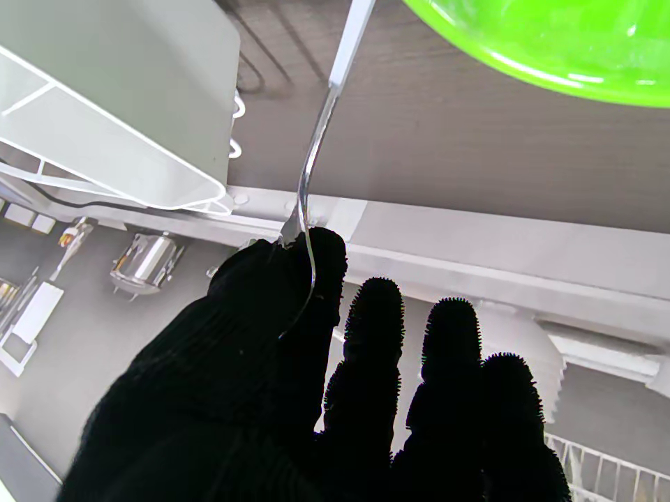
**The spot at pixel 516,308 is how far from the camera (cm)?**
32.4 cm

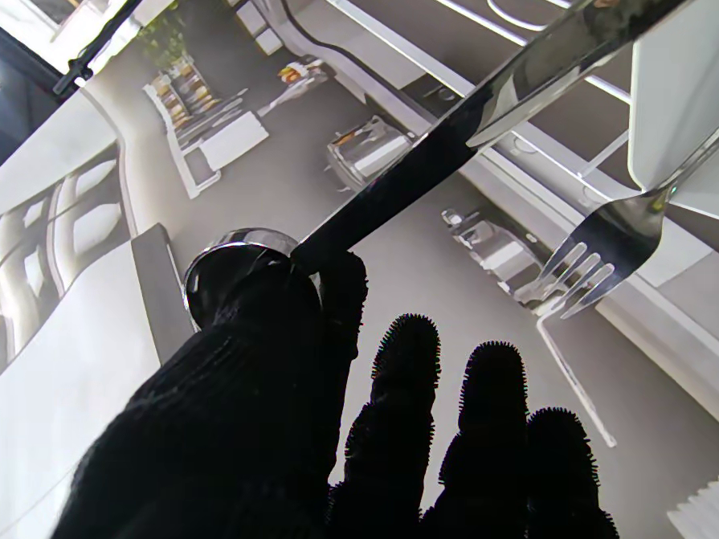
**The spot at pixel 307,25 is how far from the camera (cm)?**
81.5 cm

